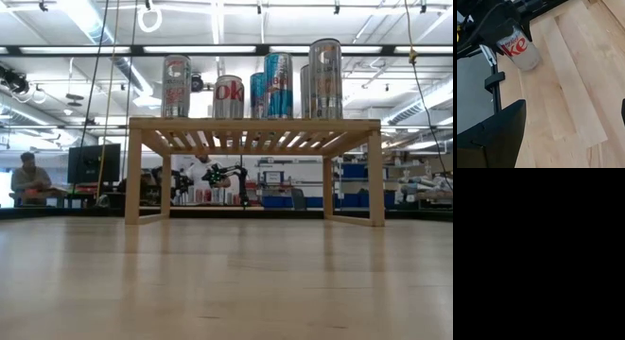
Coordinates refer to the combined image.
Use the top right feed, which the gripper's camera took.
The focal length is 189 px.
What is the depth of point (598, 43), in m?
0.432
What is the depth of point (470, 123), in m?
1.542
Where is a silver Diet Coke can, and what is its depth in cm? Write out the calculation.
Pixel: (516, 50)
Edge pixels: (510, 58), (529, 41)
Span in pixels = √((529 − 510)² + (58 − 41)²) = 25 px
Real span ≈ 5.5 cm
Distance from the camera = focal length × real span ÷ span in pixels = 189 × 5.5 ÷ 25 = 41.6 cm
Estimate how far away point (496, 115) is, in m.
0.082
